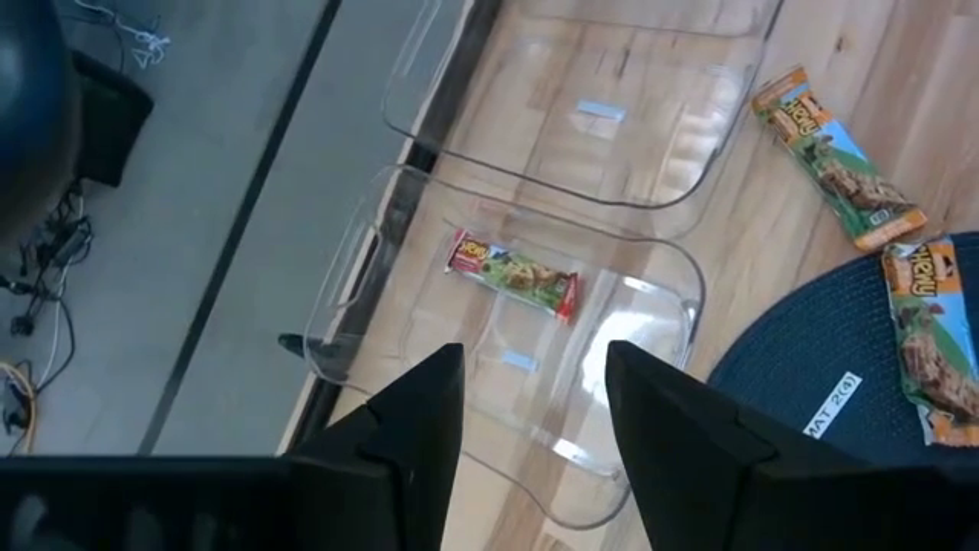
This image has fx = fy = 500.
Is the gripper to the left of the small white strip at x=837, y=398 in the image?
Yes
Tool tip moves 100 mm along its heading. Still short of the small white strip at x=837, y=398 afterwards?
Yes
